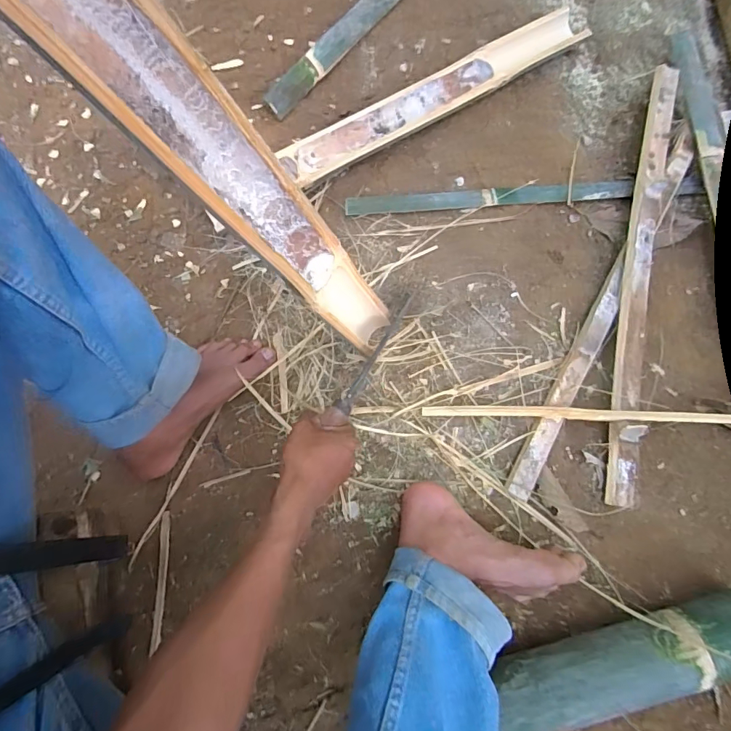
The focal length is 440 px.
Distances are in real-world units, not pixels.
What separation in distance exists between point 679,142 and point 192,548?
924 mm

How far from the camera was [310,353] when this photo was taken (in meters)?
0.63

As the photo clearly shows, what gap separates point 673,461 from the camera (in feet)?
1.95

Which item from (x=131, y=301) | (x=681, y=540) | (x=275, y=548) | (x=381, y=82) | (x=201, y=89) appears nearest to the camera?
(x=201, y=89)

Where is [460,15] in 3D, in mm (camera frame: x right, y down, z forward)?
(166, -614, 775)

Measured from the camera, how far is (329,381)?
0.62 m

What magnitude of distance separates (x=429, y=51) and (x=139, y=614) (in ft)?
3.17

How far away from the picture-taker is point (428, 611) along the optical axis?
435 millimetres

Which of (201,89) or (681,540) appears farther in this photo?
(681,540)

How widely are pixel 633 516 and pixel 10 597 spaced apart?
2.210ft

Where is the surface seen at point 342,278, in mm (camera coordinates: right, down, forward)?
(-26, -98, 498)

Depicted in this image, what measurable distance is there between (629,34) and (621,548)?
2.729ft

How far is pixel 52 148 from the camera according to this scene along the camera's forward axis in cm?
72.4

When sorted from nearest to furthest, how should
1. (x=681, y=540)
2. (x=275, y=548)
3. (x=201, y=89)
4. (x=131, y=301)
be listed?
(x=201, y=89) < (x=275, y=548) < (x=131, y=301) < (x=681, y=540)

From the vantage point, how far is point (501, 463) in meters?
0.59

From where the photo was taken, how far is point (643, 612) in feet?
1.69

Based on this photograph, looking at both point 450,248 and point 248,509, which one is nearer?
point 248,509

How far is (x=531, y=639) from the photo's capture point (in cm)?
54.4

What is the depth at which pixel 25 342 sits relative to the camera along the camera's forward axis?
37.7cm

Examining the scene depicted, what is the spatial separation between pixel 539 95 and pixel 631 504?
0.65 meters

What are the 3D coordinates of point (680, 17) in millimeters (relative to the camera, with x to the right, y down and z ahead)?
(545, -603, 763)

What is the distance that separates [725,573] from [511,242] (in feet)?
1.71

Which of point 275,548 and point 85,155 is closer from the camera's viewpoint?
point 275,548
